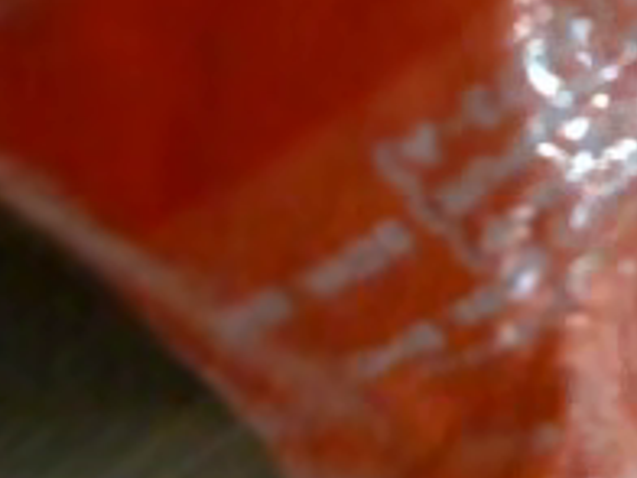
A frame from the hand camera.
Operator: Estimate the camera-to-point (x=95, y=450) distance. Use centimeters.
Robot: Approximately 8.5 cm.
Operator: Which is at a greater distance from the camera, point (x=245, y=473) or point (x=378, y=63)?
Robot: Point (x=245, y=473).
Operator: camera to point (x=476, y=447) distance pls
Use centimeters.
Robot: Approximately 6.7 cm.
